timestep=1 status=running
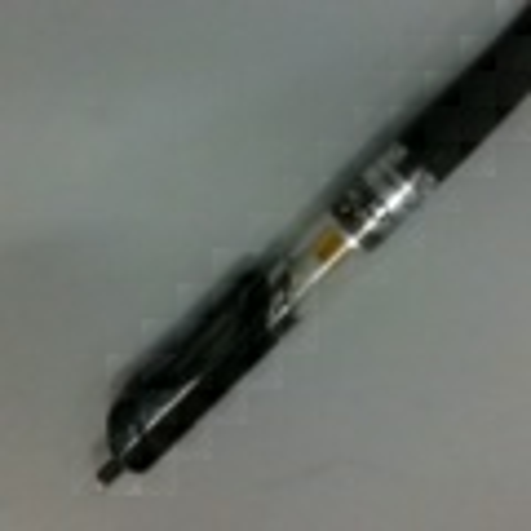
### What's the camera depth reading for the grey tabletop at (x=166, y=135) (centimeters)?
12.9 centimeters

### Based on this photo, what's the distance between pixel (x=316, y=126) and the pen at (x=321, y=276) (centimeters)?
2.9 centimeters

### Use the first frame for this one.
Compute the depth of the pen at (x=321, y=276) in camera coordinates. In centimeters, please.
13.0 centimeters

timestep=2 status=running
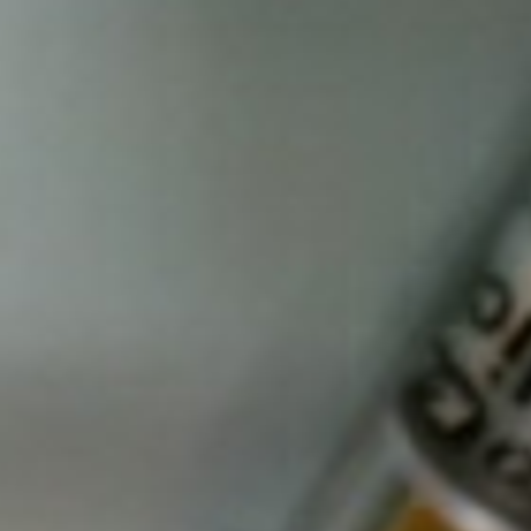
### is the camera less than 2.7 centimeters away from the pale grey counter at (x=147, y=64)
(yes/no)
no

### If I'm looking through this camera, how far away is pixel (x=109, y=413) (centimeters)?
6.3 centimeters

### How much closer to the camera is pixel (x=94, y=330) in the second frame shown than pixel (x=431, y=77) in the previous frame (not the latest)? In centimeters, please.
6.4 centimeters

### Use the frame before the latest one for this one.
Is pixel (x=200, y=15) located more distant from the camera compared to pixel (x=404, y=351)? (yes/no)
no

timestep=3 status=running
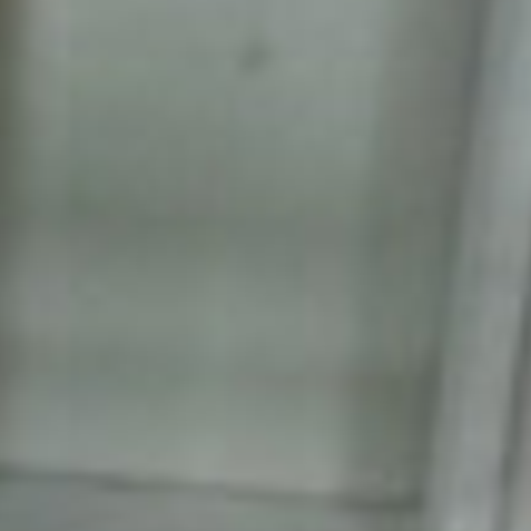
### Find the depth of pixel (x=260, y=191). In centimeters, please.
13.0 centimeters

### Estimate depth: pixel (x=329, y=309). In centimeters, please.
13.3 centimeters

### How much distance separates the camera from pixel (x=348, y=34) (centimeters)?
12.5 centimeters

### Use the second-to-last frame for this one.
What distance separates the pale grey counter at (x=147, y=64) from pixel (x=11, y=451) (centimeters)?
2.3 centimeters

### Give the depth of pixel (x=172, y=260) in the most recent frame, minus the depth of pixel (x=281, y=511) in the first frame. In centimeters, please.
-2.8 centimeters

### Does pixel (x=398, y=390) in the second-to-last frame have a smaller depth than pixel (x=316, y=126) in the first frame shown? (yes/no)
yes

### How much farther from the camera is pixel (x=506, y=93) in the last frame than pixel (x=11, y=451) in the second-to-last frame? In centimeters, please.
4.5 centimeters

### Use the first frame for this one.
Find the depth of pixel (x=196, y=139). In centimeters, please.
12.9 centimeters

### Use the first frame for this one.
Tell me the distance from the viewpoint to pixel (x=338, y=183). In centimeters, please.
13.2 centimeters

